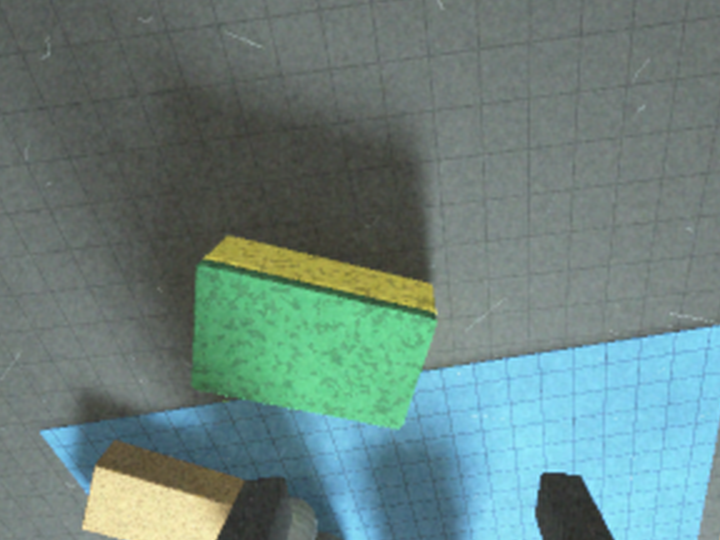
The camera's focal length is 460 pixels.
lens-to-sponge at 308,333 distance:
8.0 in.
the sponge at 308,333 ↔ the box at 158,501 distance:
6.4 in.
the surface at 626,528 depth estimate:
11.1 in.
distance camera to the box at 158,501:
10.8 in.
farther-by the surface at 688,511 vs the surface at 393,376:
2.5 in.
